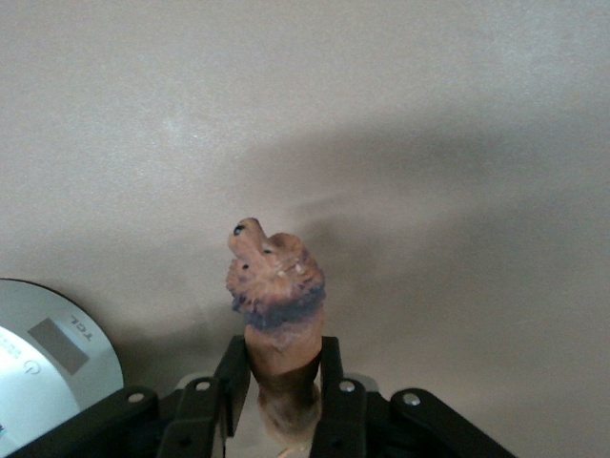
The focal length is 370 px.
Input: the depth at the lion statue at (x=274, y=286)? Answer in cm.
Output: 11
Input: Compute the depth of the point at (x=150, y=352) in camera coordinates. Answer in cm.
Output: 20
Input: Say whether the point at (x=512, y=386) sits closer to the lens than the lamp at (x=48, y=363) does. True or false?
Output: False.
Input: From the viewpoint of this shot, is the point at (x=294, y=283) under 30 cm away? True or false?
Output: True.
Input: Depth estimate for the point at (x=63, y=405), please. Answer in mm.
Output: 167
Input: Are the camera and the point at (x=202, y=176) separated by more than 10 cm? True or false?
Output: True.
